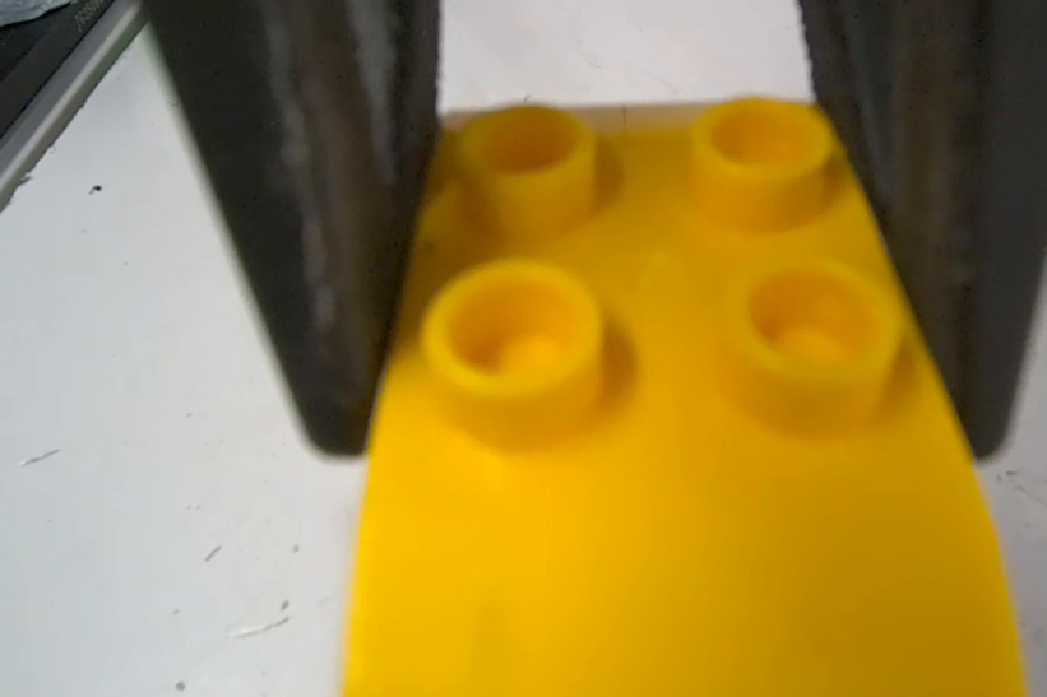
estimated width of the rounded yellow lego brick at (510, 330):
1.1 cm.
the rounded yellow lego brick at (510, 330) camera range:
6.0 cm.
